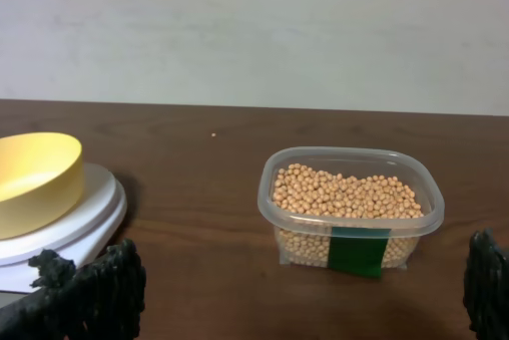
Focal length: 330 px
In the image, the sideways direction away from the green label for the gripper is left.
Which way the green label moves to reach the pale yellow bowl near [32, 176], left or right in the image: left.
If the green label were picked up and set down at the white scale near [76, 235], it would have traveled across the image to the left.
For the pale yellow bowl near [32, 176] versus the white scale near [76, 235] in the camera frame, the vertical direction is up.
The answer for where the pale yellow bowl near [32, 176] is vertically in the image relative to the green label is up.
